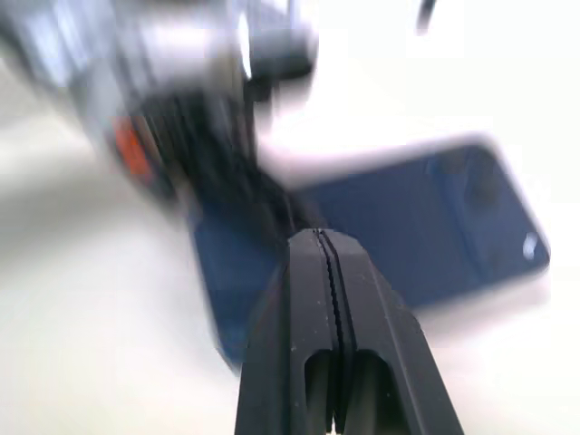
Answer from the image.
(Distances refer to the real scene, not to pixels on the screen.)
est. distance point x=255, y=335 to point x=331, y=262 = 2.1 cm
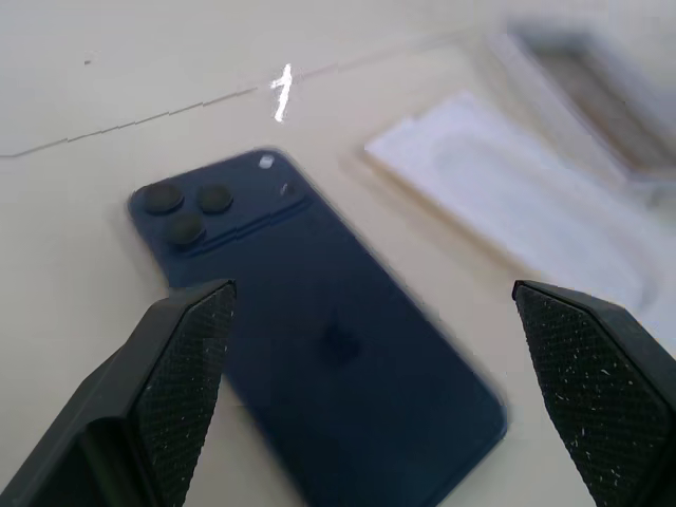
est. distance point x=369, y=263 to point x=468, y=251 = 5.8 cm
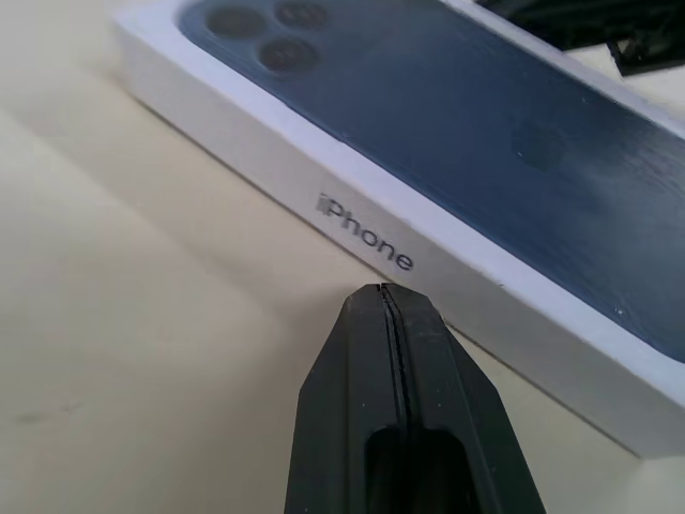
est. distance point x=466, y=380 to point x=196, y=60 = 9.2 cm
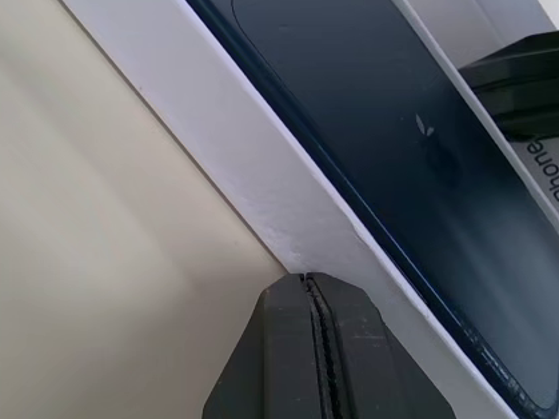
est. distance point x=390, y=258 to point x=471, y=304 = 2.1 cm
